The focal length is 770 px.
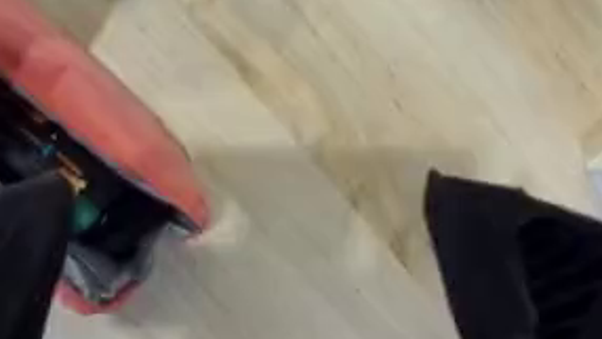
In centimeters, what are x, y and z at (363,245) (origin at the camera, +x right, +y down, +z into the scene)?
(3.4, 4.2, 43.4)

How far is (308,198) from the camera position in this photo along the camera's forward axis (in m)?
0.428

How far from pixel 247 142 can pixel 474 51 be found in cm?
13.8

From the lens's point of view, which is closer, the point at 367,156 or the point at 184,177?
the point at 184,177

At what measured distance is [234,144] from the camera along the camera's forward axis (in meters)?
0.420

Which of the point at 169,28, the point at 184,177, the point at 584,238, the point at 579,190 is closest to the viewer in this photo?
the point at 584,238

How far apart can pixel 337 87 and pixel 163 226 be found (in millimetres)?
125

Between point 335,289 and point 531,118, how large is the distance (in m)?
0.147

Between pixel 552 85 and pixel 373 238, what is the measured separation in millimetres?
135

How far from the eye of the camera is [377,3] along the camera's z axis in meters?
0.429

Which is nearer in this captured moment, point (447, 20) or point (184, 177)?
point (184, 177)

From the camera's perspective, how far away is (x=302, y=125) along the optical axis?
425mm

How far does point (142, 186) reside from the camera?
340mm

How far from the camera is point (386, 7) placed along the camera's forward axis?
430 millimetres

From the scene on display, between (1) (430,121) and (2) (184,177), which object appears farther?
(1) (430,121)

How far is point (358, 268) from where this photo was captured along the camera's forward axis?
434 mm

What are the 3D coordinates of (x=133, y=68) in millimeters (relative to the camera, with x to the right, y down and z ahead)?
(-91, -55, 409)

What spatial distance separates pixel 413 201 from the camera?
0.438 meters

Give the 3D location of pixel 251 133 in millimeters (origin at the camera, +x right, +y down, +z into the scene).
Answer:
(-28, -20, 421)

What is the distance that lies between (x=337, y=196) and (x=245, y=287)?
71 millimetres

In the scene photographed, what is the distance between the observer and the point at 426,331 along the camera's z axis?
44.2 centimetres

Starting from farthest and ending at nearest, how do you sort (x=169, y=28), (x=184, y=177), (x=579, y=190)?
(x=579, y=190) → (x=169, y=28) → (x=184, y=177)

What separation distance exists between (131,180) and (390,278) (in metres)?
0.168
